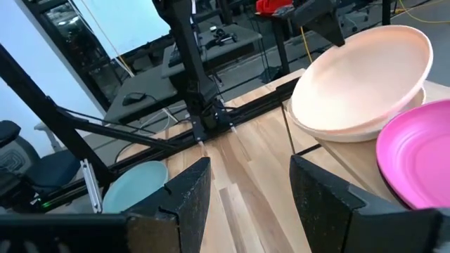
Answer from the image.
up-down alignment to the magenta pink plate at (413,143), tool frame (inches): down: 1.9
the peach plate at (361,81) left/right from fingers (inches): right: 7.8
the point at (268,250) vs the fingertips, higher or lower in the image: lower
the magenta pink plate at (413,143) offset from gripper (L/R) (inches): right: 7.6
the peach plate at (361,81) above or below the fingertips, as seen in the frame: above
